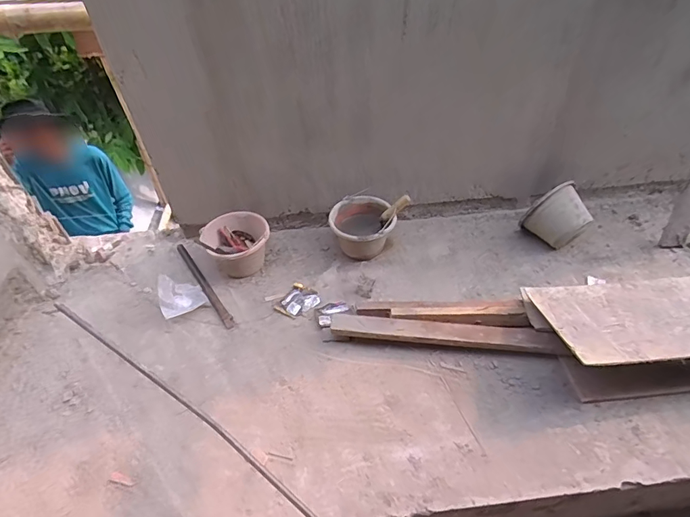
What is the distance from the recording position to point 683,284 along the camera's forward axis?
4.163 feet

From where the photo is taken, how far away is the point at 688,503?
1100mm

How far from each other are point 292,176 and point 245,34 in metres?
0.480

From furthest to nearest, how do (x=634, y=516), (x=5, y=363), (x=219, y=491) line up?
(x=5, y=363) > (x=634, y=516) > (x=219, y=491)

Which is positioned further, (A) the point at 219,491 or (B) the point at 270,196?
(B) the point at 270,196

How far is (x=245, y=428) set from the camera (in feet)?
3.916

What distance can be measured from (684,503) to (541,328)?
549mm

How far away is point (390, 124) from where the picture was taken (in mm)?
1436

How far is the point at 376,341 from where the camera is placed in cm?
133.9

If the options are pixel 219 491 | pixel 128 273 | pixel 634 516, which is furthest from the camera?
pixel 128 273

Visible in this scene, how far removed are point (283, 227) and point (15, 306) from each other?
2.998 feet

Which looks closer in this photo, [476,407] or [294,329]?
[476,407]

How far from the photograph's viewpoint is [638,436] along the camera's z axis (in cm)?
108.4

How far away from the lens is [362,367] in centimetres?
128.9

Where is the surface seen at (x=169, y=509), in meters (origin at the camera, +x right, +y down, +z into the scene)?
(-0.426, 0.610, 1.038)

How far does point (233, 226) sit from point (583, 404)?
1228mm

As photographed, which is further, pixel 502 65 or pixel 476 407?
pixel 502 65

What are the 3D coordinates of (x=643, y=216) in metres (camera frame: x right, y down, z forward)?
(1.071, -0.152, 1.533)

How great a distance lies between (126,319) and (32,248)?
42.8 cm

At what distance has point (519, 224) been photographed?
5.164 feet

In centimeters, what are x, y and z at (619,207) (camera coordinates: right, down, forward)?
(101.0, -18.8, 157.1)

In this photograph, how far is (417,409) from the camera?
119.3 cm

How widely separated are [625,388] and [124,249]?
1716 millimetres
